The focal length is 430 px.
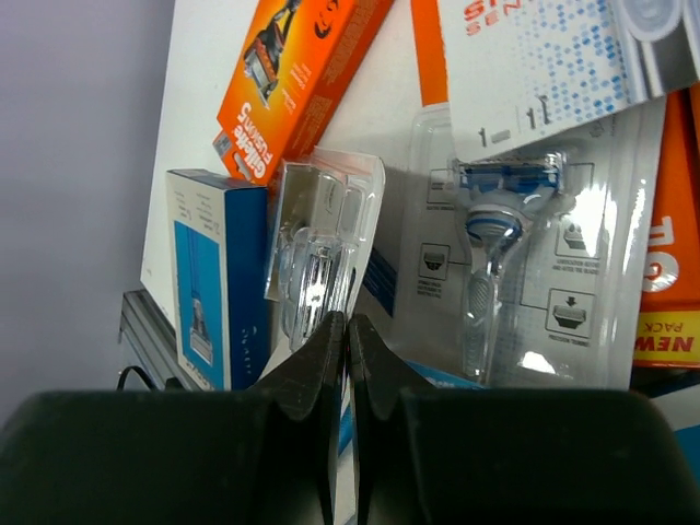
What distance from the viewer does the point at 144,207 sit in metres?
0.60

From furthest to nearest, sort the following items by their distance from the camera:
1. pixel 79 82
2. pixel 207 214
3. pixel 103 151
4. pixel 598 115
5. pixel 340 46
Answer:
pixel 103 151 → pixel 79 82 → pixel 207 214 → pixel 340 46 → pixel 598 115

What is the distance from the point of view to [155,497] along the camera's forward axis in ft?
0.09

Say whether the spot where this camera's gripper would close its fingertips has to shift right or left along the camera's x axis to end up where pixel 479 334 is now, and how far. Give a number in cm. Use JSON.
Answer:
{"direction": "right", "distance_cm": 5.5}

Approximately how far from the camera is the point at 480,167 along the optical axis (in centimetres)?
17.6

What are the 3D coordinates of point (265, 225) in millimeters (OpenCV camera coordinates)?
(-61, -26, 318)

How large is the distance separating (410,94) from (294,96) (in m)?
0.08

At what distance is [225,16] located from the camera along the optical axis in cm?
39.7

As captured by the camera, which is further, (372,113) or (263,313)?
(263,313)

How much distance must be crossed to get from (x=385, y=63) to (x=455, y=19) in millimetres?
102

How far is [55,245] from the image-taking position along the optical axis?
1.798ft

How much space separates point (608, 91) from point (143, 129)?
56.3 centimetres

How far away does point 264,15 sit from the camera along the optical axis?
309 mm

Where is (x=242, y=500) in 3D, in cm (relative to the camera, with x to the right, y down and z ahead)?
(-0.9, 2.0, 3.6)

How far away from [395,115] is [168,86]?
35.9 centimetres

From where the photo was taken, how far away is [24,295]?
1.805 feet

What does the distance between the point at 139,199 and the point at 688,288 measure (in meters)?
0.61

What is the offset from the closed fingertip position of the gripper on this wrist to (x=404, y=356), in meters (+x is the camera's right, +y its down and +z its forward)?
(0.030, 0.027, 0.057)

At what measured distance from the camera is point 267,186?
0.31 m

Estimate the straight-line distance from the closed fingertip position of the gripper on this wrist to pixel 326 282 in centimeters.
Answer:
3.0

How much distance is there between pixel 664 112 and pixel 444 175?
83mm

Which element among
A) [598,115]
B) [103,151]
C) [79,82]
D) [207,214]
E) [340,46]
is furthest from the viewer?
[103,151]

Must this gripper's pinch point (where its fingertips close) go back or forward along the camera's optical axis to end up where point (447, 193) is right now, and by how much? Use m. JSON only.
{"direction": "forward", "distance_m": 0.044}

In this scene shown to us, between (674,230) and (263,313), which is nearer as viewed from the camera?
(674,230)

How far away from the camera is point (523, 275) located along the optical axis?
0.17 m

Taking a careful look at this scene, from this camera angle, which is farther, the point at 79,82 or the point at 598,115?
the point at 79,82

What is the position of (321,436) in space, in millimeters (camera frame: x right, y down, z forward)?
(-5, 32, 78)
